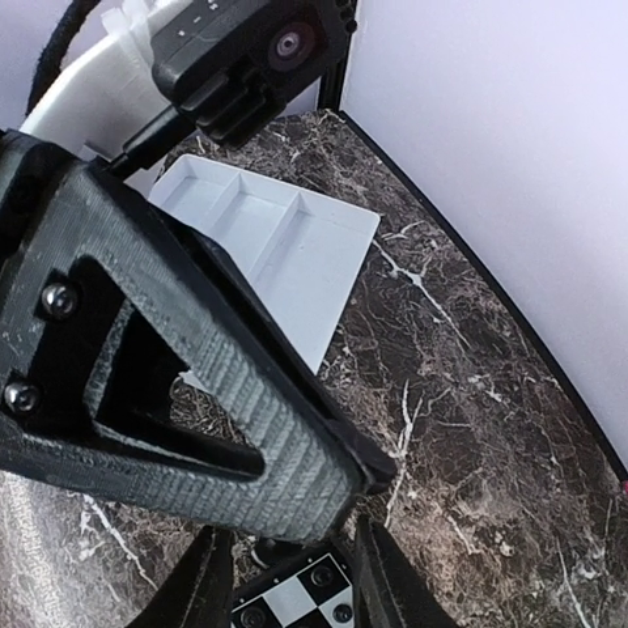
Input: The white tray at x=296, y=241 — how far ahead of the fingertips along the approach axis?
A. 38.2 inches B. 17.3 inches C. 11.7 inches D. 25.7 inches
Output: B. 17.3 inches
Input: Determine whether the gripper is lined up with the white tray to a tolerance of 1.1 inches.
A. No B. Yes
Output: A. No
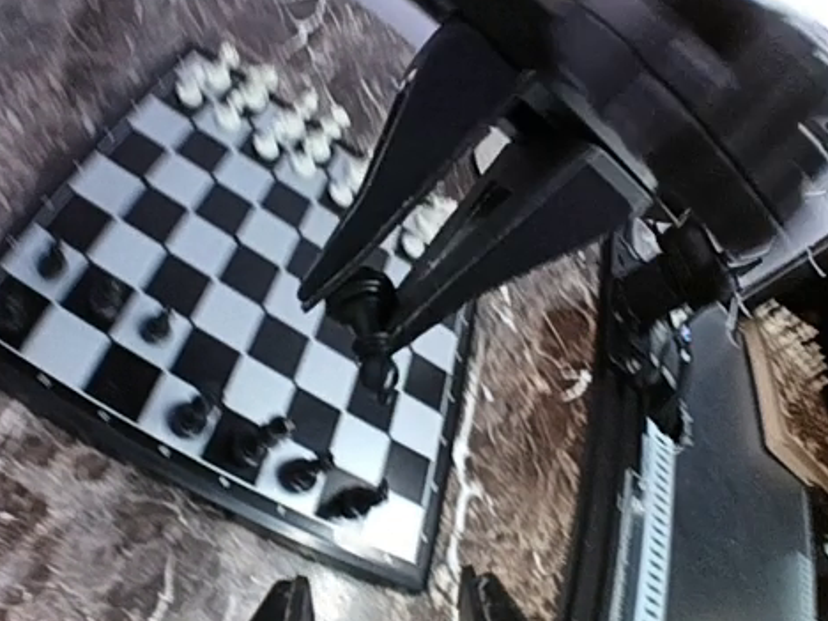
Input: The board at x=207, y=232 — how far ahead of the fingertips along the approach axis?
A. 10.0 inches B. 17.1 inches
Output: A. 10.0 inches
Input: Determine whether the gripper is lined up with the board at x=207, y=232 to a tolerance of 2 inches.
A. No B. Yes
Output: A. No
